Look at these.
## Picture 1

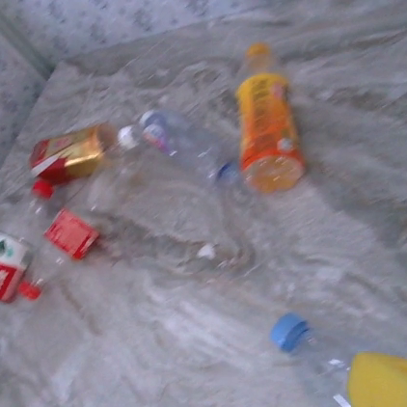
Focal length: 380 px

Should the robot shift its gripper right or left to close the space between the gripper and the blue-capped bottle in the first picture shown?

right

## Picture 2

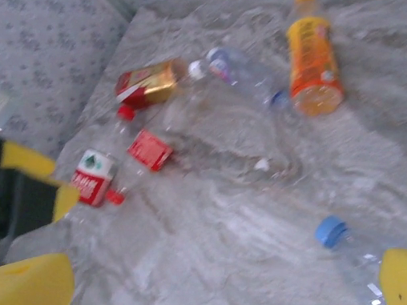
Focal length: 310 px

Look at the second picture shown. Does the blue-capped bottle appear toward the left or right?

right

